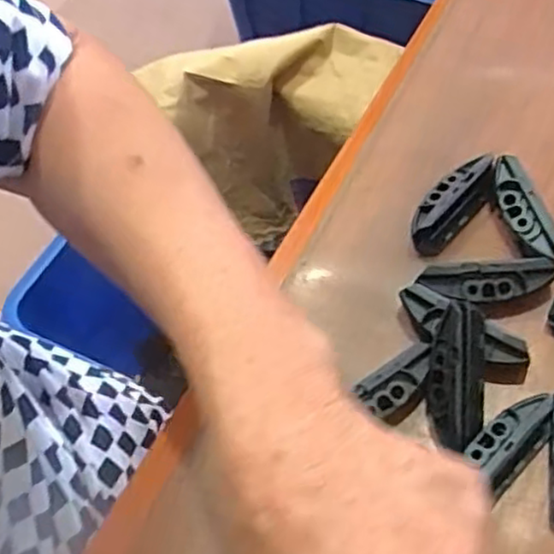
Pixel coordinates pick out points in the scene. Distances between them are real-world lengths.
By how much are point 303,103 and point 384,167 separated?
44.3 cm

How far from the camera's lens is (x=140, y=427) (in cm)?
45.0

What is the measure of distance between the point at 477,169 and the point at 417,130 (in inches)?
2.34

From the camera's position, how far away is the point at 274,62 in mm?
810

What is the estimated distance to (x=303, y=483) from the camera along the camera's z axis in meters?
0.21

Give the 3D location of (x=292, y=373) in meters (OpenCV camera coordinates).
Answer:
(0.006, 0.033, 0.234)

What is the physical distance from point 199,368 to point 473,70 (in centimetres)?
30.3

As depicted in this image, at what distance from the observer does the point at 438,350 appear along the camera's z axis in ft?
1.04

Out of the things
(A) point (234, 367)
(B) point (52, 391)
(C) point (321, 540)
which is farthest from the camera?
(B) point (52, 391)

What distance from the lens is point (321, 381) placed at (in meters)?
0.23

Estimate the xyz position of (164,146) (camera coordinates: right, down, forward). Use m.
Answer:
(-0.045, -0.053, 0.302)

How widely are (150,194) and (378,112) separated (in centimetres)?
19.6

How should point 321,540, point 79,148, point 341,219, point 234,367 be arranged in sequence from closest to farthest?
1. point 321,540
2. point 234,367
3. point 79,148
4. point 341,219

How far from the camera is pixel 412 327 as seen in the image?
0.34 meters

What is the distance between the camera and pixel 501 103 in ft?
1.38

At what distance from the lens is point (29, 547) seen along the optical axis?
0.35 metres

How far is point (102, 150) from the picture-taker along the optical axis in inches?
11.57

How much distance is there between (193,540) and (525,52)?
0.36 meters

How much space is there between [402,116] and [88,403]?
26.4 cm

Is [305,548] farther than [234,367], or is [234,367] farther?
[234,367]

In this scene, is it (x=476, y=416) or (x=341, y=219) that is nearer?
(x=476, y=416)

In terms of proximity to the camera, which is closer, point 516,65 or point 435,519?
point 435,519

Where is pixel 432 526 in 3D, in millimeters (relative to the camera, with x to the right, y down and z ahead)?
(48, 78, 202)
